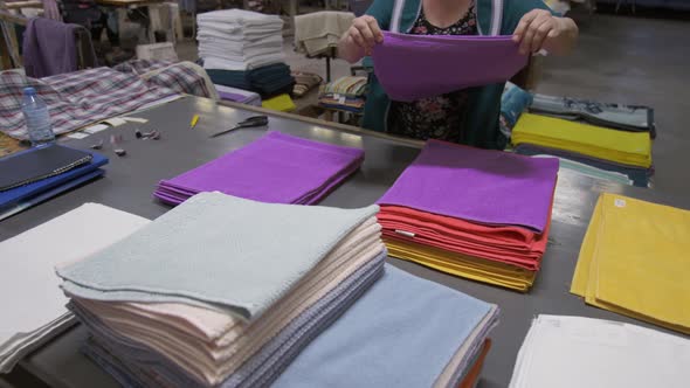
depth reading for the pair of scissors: 189 cm.
